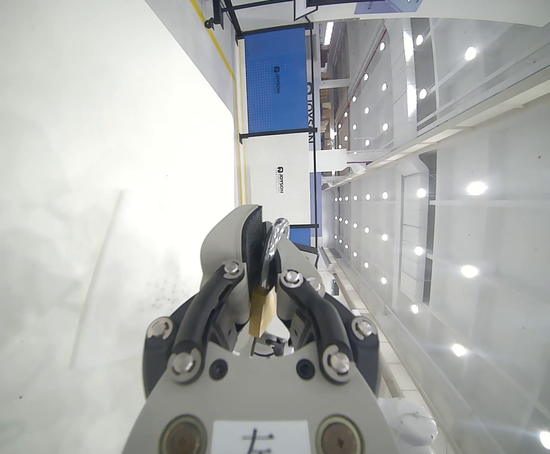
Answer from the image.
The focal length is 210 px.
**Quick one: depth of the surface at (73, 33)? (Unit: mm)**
approx. 167 mm

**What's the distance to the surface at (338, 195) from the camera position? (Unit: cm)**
approx. 728.4 cm

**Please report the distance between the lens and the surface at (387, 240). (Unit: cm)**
approx. 556.5 cm

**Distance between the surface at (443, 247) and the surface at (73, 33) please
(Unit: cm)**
approx. 518.6 cm

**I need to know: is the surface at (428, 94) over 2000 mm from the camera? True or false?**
true

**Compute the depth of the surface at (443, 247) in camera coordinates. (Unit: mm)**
approx. 3840 mm

